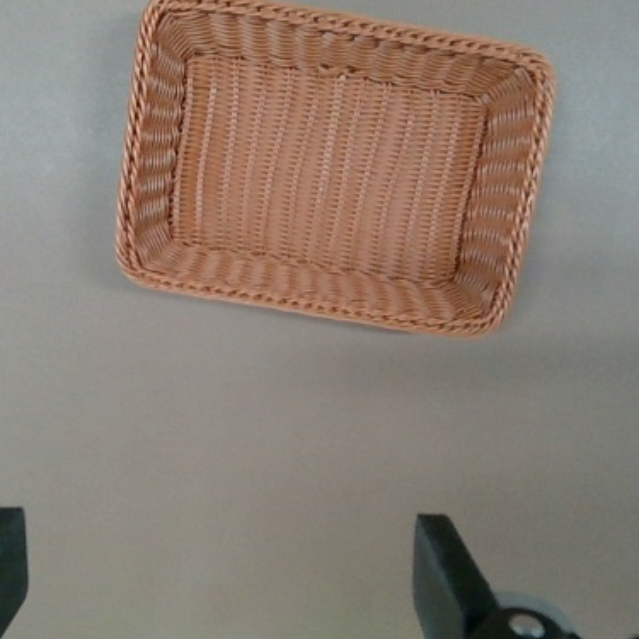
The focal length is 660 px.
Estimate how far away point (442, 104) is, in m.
0.532
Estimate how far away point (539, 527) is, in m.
0.606
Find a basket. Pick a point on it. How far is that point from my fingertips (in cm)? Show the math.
Where the fingertips would meet: at (220, 550), depth ≈ 16.4 cm
Basket: at (331, 164), depth ≈ 54.4 cm
Ahead = object depth − fingertip depth = 54.4 − 16.4 = 38.0 cm
Right of the fingertips ≈ 6.7 cm
Down from the fingertips ≈ -17.4 cm
Straight-line distance = √(ahead² + right² + down²) = √(38.0² + 6.7² + (-17.4)²) = 42.3 cm
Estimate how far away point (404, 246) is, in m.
0.555
